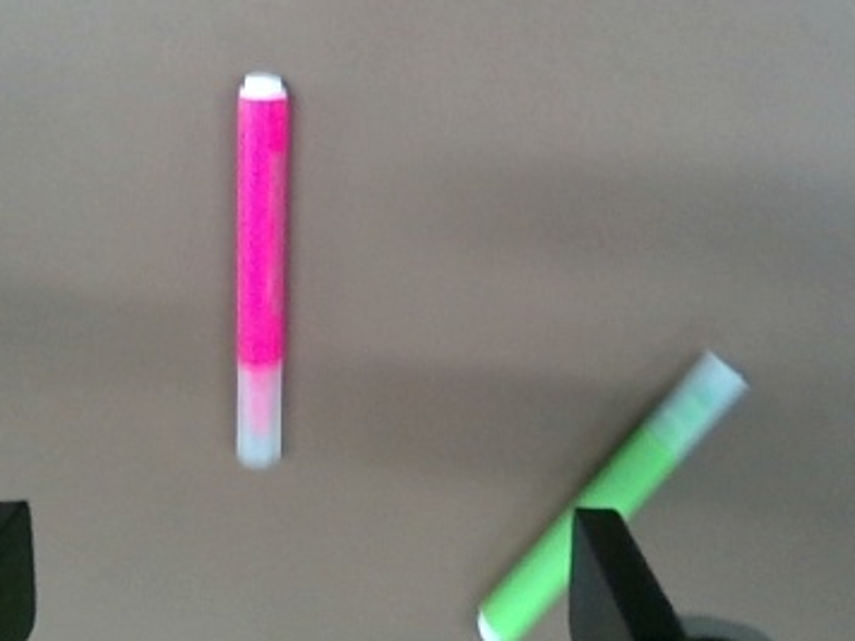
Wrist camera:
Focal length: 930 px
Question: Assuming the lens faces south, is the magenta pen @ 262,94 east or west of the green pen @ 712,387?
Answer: east

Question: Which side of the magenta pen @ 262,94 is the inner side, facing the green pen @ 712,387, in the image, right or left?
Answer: right

